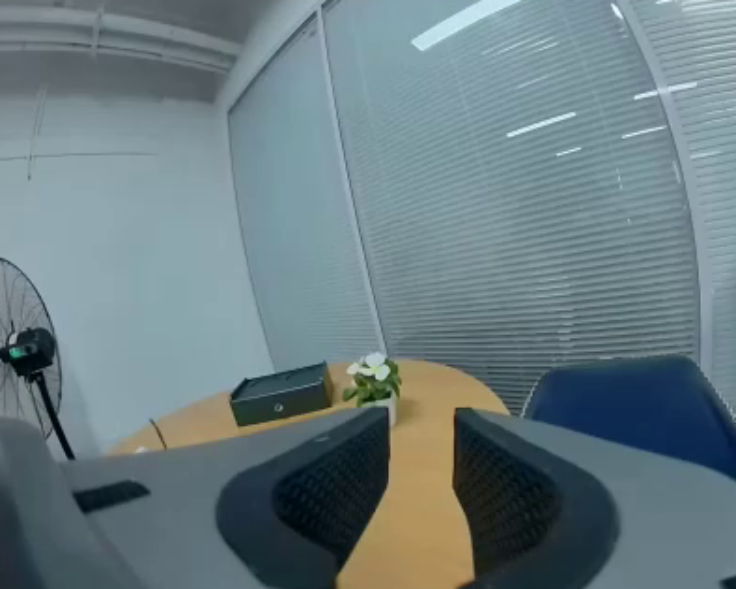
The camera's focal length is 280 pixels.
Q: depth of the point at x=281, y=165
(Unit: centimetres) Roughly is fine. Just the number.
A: 146
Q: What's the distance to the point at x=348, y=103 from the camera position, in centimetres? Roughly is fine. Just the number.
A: 106
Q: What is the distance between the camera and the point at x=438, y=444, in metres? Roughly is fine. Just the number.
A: 0.45
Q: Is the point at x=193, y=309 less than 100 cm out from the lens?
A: nope
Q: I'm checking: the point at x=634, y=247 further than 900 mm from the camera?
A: nope
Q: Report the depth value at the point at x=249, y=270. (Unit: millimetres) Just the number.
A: 1960
